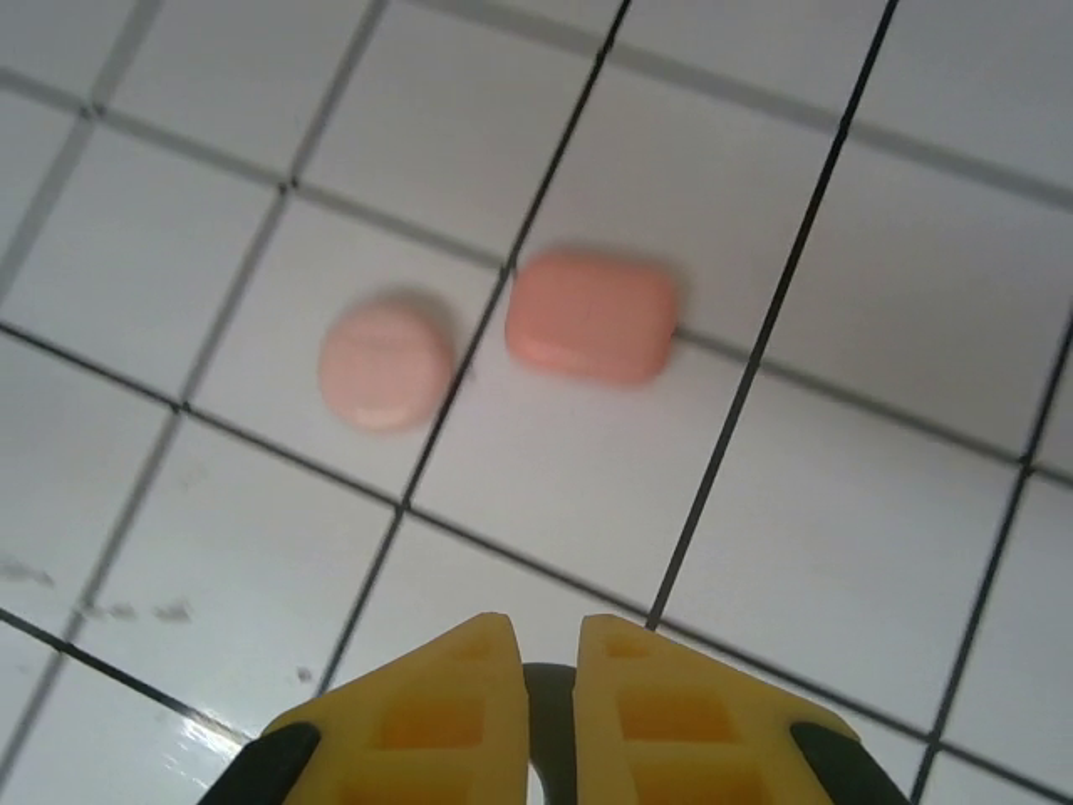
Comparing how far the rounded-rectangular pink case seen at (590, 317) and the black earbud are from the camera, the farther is the rounded-rectangular pink case.
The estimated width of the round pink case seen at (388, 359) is 5.0 centimeters.
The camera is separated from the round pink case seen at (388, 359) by 23.7 centimeters.
